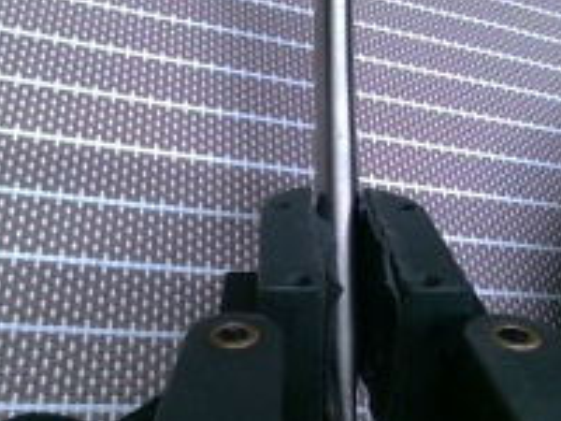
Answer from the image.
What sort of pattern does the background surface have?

It has a speckled woven texture crossed by pale parallel stripes.

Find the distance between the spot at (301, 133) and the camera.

14.0 centimetres

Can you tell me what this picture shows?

A dark robotic gripper is positioned around a slim metal rod, with a striped woven surface behind it.

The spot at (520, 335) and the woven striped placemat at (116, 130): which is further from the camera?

The woven striped placemat at (116, 130)

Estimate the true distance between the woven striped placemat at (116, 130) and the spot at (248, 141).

2.8 centimetres

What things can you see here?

I can see a shiny metal rod, two dark gripper fingers and a woven surface with pale stripes.

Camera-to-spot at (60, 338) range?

10.1 centimetres

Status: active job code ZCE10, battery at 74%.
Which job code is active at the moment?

The active job code is ZCE10.

